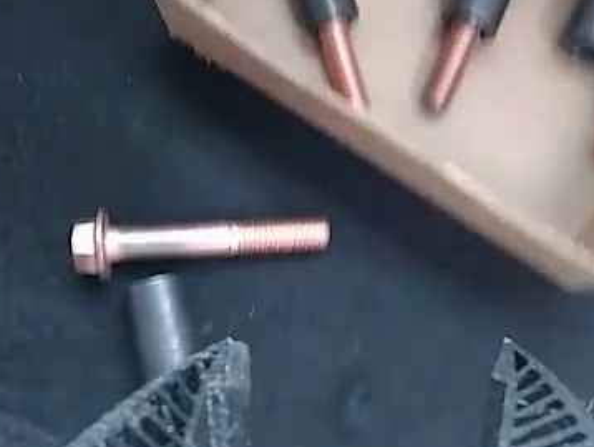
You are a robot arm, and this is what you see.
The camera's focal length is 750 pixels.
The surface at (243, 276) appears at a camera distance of two hundred fifty-seven millimetres.
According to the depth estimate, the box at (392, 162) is two hundred thirty-eight millimetres from the camera.
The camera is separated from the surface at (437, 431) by two hundred forty-eight millimetres.
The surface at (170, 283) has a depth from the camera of two hundred forty-three millimetres.
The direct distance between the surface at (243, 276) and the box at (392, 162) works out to sixty-four millimetres.
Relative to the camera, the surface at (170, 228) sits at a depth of two hundred forty-five millimetres.
